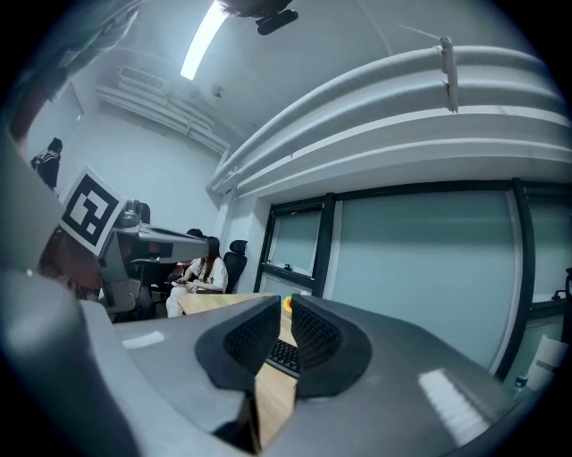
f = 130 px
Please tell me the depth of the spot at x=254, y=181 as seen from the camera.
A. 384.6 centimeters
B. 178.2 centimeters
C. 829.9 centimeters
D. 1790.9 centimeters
B
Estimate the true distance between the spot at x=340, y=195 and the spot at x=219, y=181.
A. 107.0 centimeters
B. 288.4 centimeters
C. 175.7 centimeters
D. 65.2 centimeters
C
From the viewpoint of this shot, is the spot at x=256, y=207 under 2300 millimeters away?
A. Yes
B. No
A
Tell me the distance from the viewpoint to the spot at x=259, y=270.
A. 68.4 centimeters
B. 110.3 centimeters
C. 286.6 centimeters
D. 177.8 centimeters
D
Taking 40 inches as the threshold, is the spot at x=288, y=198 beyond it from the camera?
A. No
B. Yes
B
